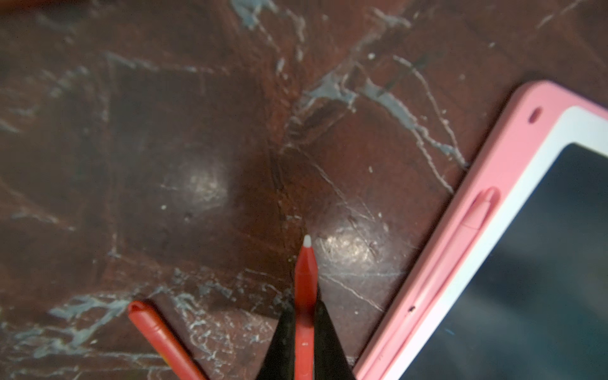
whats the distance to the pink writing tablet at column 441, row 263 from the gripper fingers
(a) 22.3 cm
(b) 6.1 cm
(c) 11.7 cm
(b)
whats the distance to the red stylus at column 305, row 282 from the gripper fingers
1.8 cm
